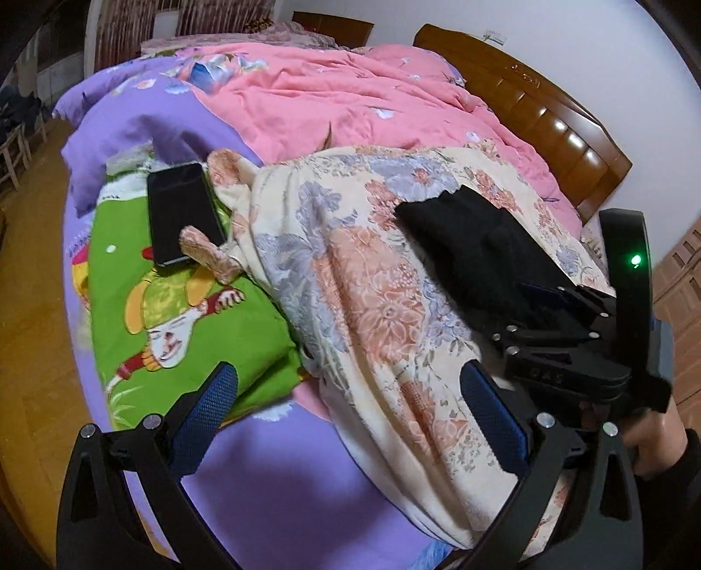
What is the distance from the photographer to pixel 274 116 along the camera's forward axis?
350mm

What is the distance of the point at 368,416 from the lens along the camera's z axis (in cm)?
16.4

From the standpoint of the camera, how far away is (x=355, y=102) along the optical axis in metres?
0.517

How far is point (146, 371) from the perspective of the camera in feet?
0.511

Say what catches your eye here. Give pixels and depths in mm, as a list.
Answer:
- green quilt (175, 316): 192 mm
- phone (184, 211): 241 mm
- floral blanket (351, 272): 188 mm

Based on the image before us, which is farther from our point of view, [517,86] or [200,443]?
[517,86]

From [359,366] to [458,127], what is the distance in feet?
2.558

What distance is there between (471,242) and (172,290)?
0.261 metres

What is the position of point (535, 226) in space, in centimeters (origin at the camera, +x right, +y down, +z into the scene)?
(33.5, -11.5, 39.7)

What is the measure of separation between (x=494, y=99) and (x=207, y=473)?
2.002m

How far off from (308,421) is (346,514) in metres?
0.088

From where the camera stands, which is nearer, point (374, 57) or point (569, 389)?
point (569, 389)

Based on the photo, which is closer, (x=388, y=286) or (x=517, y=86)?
(x=388, y=286)

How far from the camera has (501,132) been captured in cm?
103.9

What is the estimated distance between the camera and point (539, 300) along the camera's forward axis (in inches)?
7.41

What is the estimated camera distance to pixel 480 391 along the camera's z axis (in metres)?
0.088

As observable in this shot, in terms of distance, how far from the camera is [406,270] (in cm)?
20.3

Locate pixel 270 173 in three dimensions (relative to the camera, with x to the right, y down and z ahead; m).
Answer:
(-0.076, -0.112, 0.238)
